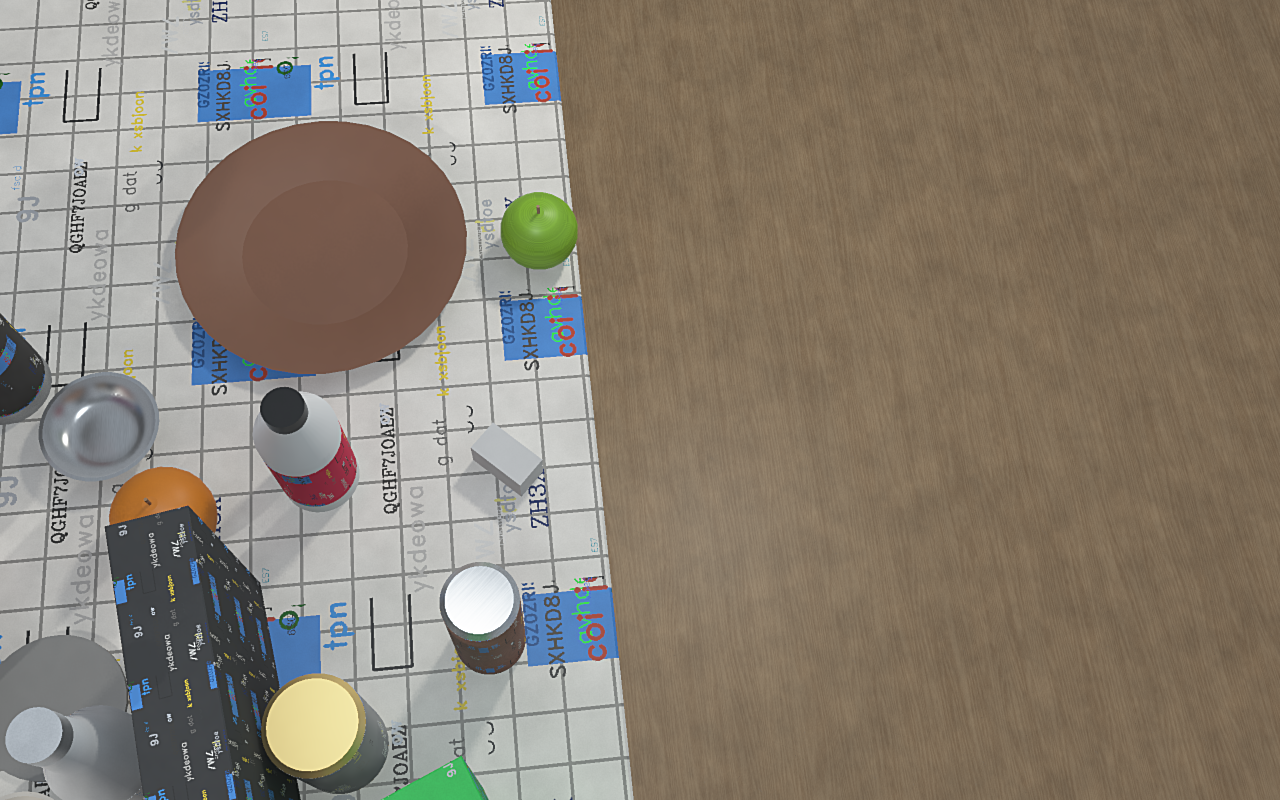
Between the spot at x=685, y=568 and the bowl located at x=98, y=426, the distance is 1.085 m.
Between the can located at x=324, y=734 and the plate located at x=320, y=247, the distance is 0.436 m.
Between the spot at x=875, y=621 and the spot at x=285, y=413, the distance is 1.259 m.
Between the spot at x=910, y=366 and the spot at x=127, y=446, the distance is 1.383 m.
